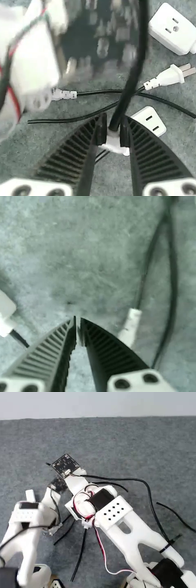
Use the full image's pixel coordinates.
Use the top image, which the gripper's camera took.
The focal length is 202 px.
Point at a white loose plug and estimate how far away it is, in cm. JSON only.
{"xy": [170, 75], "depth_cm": 19.7}
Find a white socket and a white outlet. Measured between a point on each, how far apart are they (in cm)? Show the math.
White socket: at (148, 121), depth: about 19.5 cm
White outlet: at (174, 34), depth: about 19.7 cm
Gap in the image plane: about 8.8 cm
Depth gap = 19.7 - 19.5 = 0.2 cm
Straight-line distance = sqrt(gap in the image plane^2 + depth gap^2) = sqrt(8.8^2 + 0.2^2) = 8.8 cm
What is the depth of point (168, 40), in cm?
19.8
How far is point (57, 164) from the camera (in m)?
0.086
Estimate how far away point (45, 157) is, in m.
0.088
